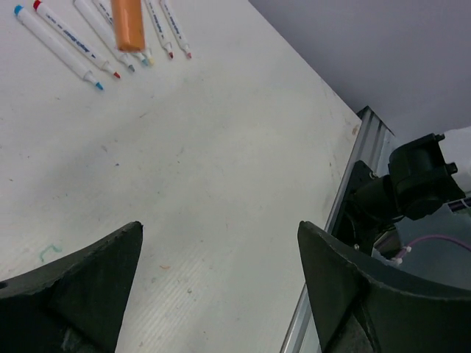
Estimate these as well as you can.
Q: How far away from the fingertips is the orange cap? (in metres)
A: around 0.100 metres
Q: How far is the pen seen at (25, 18) from where the fingertips are? (in metres)
A: around 0.312 metres
